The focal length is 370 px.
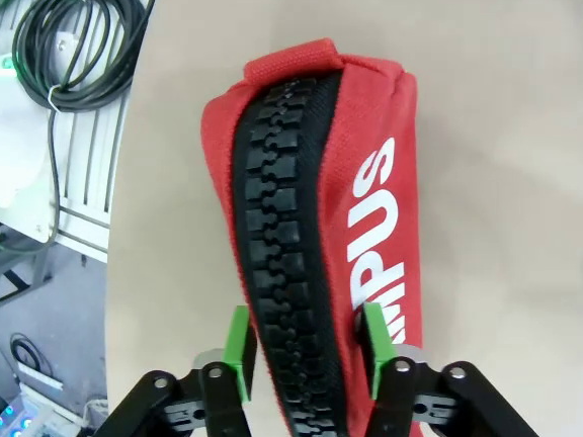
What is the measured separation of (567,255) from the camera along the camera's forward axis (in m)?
0.18

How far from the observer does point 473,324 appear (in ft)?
0.66

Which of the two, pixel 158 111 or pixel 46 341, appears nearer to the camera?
pixel 158 111

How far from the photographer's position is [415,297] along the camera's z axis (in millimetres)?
172

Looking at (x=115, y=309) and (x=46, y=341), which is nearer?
(x=115, y=309)

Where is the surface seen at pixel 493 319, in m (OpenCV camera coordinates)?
(0.125, 0.062, 0.198)

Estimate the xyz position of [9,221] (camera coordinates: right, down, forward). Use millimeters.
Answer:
(-353, 2, 365)

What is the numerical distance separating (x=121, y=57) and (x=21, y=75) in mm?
126

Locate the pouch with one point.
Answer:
[321,225]

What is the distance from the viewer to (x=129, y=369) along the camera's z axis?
24.7 cm

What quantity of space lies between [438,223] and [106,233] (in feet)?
1.10

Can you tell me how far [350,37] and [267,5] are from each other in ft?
0.15

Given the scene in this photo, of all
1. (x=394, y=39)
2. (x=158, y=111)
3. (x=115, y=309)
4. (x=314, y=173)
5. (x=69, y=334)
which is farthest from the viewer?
(x=69, y=334)

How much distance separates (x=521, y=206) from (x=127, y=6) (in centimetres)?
36.0

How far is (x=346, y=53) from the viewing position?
0.17 m

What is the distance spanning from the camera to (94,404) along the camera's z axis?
4.857 feet

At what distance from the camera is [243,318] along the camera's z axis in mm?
133

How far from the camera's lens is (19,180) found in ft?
1.06
